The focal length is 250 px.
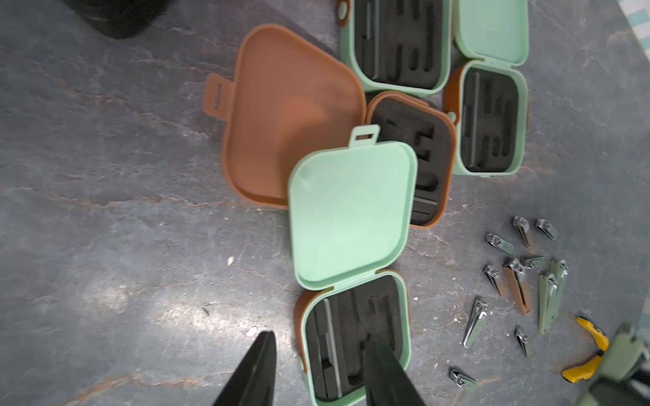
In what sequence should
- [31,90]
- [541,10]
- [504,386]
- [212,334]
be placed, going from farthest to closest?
1. [504,386]
2. [541,10]
3. [212,334]
4. [31,90]

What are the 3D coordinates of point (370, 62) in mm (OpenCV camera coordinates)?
(37, -109, 213)

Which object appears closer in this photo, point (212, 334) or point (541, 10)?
point (212, 334)

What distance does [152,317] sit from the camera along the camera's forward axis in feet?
0.57

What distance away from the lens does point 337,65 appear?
0.620ft

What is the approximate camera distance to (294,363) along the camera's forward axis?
0.736 feet

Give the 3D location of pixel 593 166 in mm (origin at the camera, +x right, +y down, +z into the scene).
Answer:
(405, -51, 396)

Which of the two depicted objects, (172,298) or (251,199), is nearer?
(251,199)

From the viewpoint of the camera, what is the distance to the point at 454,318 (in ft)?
0.99

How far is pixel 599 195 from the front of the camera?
410mm

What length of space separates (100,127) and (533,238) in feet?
1.55

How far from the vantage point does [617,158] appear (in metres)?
0.42

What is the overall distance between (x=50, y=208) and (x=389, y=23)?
0.28m

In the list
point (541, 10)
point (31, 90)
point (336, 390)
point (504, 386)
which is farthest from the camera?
point (504, 386)

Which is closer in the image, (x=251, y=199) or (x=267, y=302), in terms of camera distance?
(x=251, y=199)

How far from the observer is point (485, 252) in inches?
12.38

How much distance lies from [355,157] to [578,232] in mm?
427

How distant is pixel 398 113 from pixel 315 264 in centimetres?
14.4

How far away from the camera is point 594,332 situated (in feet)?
1.38

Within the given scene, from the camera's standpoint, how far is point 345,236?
0.672ft

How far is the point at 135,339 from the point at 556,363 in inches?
22.18

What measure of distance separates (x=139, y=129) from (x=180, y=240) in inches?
2.91

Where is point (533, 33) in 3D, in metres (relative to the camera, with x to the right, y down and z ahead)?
(0.248, -0.190, 0.312)
